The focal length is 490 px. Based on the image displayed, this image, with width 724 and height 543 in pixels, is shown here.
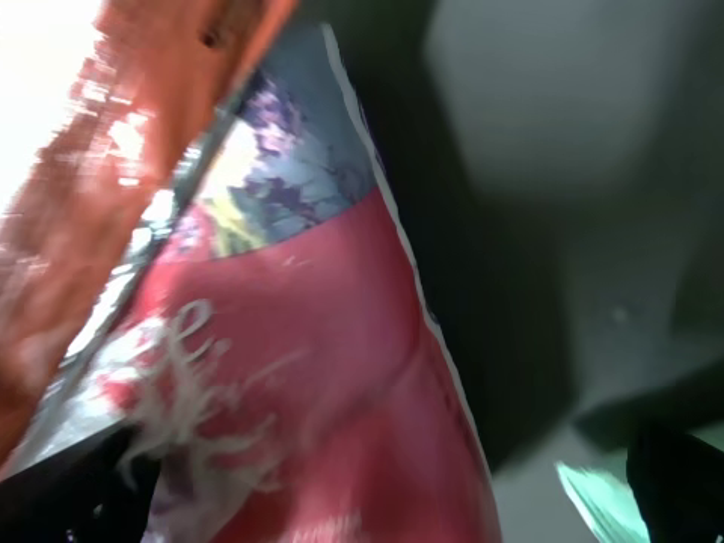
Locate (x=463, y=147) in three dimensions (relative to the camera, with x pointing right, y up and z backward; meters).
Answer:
(0.025, 0.030, -0.118)

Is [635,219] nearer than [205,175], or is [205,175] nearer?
[205,175]

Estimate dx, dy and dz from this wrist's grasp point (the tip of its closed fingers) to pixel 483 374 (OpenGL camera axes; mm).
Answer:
(28, 7, -33)

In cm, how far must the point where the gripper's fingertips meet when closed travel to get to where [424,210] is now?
5.8

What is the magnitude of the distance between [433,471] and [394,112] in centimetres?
8.2

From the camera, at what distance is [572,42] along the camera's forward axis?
0.353 ft

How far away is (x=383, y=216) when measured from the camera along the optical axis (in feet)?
0.292

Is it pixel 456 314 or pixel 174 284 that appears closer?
pixel 174 284

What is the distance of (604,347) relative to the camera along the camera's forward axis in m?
0.120

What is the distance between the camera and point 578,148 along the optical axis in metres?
0.112

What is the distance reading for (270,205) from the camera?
0.078 m

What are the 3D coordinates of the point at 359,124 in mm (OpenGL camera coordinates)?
(0, 28, -92)

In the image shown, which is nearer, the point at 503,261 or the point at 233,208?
the point at 233,208

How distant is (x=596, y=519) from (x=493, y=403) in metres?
0.035

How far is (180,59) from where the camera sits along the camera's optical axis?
7.5 centimetres

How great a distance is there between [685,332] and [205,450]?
4.36 inches

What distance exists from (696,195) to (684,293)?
0.92 inches

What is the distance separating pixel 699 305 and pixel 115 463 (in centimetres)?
13.0

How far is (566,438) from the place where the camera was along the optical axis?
12.6 cm

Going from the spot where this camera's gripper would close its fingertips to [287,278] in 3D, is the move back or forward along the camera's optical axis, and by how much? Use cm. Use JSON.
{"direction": "back", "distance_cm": 1.7}

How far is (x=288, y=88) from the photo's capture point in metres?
0.079

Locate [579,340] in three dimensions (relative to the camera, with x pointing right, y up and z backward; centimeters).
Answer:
(5.5, -1.7, -12.1)

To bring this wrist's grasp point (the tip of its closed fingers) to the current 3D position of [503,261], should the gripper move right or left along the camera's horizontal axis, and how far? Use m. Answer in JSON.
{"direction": "right", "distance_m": 0.031}

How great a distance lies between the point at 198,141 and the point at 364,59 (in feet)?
0.189

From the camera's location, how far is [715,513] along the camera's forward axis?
69 millimetres
